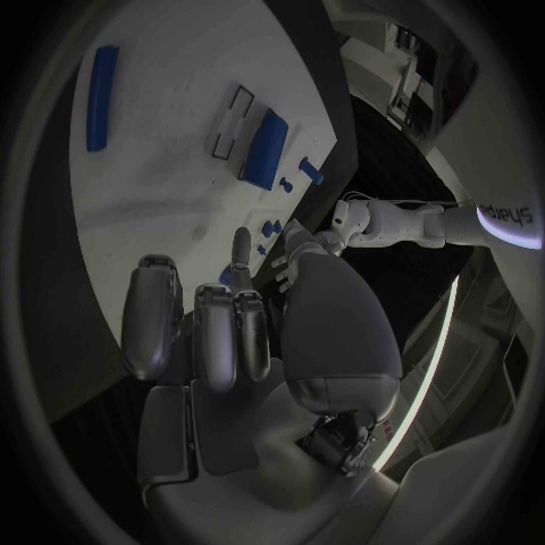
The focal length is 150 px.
> Which is farther from the spot the photo was taken from, the surface at [268, 204] or the surface at [363, 186]?
Probably the surface at [363, 186].
> is the surface at [157, 174] further away than 0.05 metres from cam
True or false?
True.
> the depth at the surface at [292, 173], in m?
Approximately 0.238 metres.
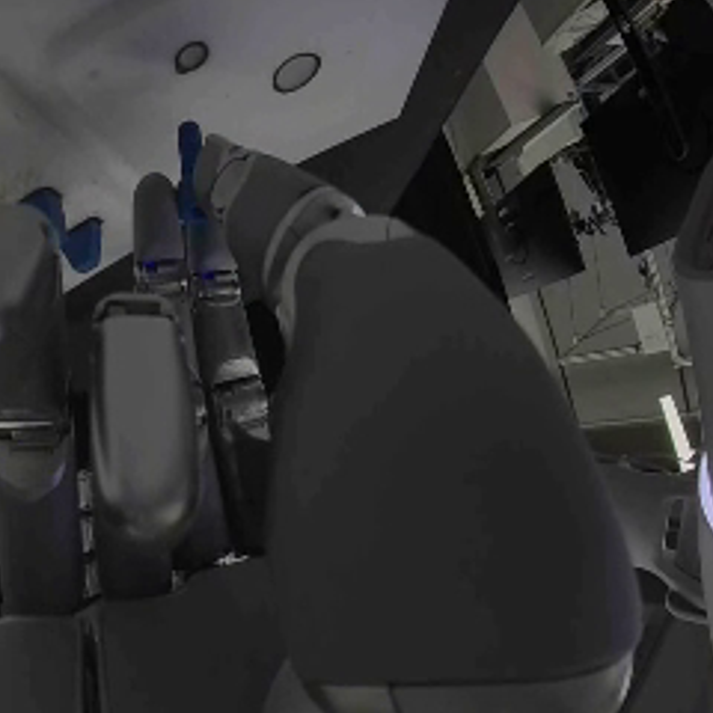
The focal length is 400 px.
> Which is farther from the spot the photo was taken from, the surface at [482, 135] or the surface at [610, 155]?
Probably the surface at [482, 135].
> is the surface at [349, 129] further away than 0.1 metres from cam
True or false?
True.
> the depth at the surface at [482, 227], in m?
Approximately 1.406 metres.
